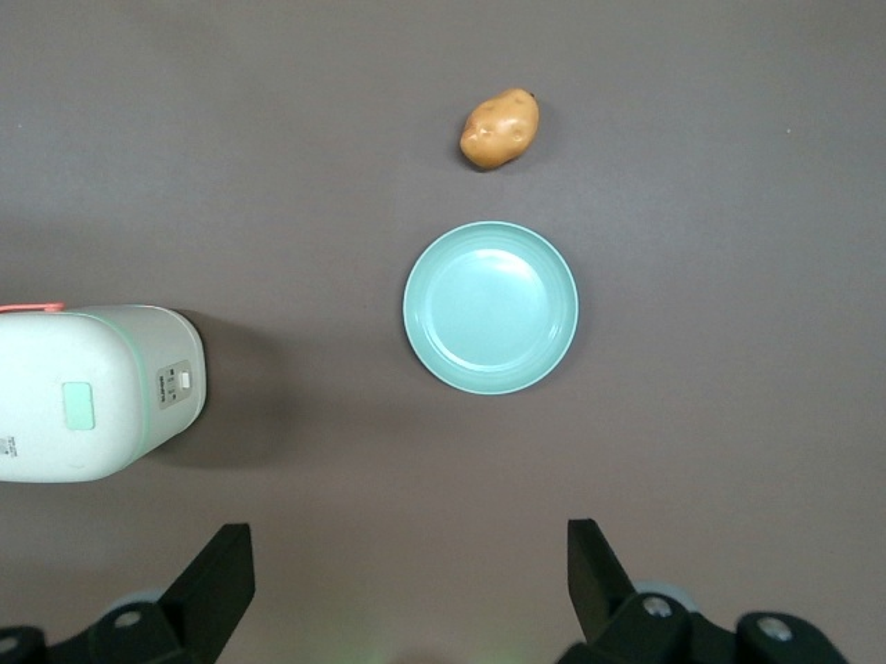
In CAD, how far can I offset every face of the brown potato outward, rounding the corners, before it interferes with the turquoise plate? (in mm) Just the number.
59
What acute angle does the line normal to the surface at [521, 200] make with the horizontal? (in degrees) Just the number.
90
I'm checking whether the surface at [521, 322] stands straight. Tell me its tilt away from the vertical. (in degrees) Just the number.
89
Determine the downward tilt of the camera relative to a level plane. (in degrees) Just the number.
82
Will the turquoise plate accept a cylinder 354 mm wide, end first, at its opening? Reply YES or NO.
NO
